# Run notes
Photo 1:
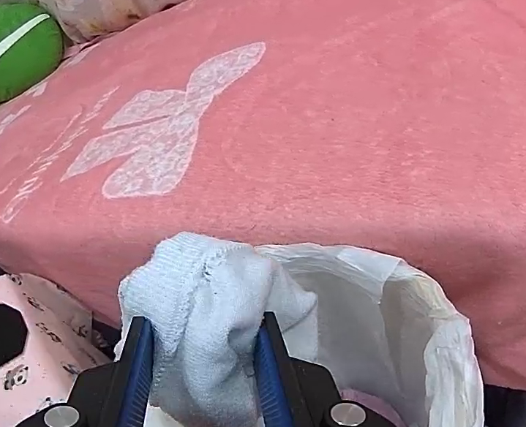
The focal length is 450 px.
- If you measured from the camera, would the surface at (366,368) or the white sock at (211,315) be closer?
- The white sock at (211,315)
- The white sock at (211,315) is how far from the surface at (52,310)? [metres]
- Around 0.524m
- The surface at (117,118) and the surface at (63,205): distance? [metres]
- Around 0.174m
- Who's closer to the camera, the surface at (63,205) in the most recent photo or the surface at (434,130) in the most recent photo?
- The surface at (434,130) in the most recent photo
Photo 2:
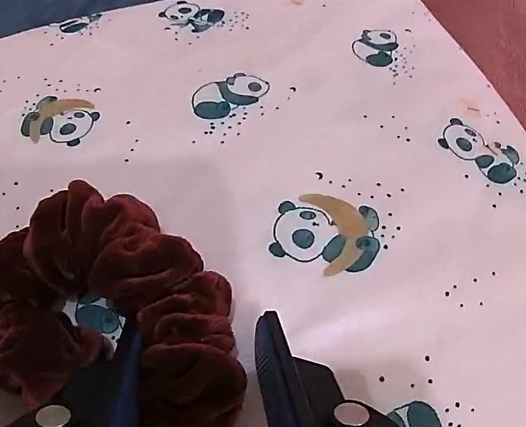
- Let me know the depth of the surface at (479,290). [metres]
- Around 0.129m
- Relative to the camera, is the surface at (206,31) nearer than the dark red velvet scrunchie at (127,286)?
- No
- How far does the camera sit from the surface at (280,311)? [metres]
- Around 0.126m
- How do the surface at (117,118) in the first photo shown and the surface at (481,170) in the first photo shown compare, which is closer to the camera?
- The surface at (481,170) in the first photo shown
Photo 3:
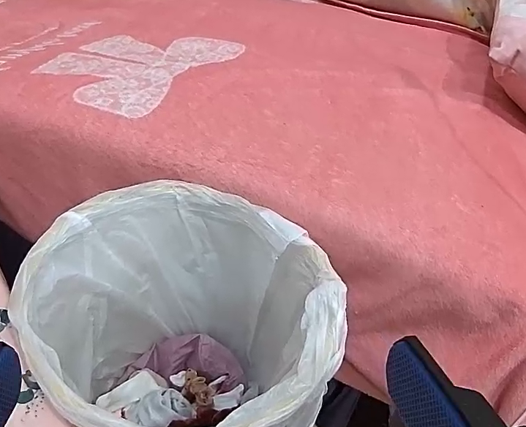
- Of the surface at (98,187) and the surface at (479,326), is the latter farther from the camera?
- No
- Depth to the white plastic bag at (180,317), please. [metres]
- Around 0.495m
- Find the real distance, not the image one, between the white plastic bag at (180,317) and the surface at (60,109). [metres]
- Around 0.272m
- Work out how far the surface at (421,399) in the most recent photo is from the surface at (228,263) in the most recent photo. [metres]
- Around 0.354m
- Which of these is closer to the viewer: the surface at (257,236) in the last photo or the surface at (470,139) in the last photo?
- The surface at (257,236) in the last photo
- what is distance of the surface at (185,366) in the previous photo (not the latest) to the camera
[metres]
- Around 0.091m
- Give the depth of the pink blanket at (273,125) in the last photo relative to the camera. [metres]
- Around 0.475m
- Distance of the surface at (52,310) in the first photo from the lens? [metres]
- Around 0.554m
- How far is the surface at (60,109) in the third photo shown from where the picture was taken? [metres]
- Around 0.463m
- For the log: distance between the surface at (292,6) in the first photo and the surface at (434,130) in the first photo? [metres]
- Around 0.380m
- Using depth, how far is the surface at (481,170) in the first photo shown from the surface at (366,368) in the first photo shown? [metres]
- Around 0.210m
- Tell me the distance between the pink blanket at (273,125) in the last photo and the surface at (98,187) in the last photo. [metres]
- Around 0.200m
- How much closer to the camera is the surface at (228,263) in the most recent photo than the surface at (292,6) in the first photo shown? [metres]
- 0.158m
